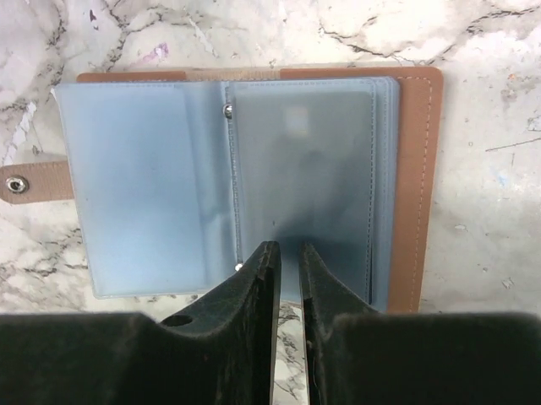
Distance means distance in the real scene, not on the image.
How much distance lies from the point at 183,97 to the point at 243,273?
8.4 cm

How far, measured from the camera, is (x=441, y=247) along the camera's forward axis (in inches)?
5.41

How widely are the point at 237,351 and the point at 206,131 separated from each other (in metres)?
0.11

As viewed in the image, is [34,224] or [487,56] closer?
[487,56]

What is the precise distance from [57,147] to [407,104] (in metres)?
0.18

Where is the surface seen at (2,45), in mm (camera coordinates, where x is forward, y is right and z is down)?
(198, -135, -80)

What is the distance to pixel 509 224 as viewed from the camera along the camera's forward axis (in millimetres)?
125

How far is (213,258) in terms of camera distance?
0.573 feet

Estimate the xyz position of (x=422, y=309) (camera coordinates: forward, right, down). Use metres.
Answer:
(0.148, 0.064, 0.045)

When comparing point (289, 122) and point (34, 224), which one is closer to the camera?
point (289, 122)

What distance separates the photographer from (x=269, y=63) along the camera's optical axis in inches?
5.66

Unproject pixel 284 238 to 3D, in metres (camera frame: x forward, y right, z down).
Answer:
(0.151, 0.006, 0.015)

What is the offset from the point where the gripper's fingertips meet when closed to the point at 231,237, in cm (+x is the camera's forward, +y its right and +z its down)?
(2.0, -2.5, -0.4)

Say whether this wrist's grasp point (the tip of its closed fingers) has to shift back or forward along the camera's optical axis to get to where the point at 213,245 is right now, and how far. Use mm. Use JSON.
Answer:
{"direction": "forward", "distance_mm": 23}

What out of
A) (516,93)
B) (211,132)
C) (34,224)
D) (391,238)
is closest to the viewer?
(516,93)

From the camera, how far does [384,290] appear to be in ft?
0.47

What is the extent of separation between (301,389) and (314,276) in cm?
11.6

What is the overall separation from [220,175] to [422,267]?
0.09 meters

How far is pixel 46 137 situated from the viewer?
8.11 inches

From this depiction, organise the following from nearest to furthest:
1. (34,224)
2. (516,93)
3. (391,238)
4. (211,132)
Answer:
(516,93) → (391,238) → (211,132) → (34,224)

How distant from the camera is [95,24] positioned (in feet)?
0.56

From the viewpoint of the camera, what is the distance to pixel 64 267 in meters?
0.23

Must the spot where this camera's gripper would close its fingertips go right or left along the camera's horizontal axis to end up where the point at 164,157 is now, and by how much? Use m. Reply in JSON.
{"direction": "left", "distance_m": 0.053}

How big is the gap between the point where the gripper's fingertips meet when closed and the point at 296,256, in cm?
0.5

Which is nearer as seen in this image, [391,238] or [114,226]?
[391,238]

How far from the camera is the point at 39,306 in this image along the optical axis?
0.26 m

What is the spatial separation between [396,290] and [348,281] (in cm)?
1.9
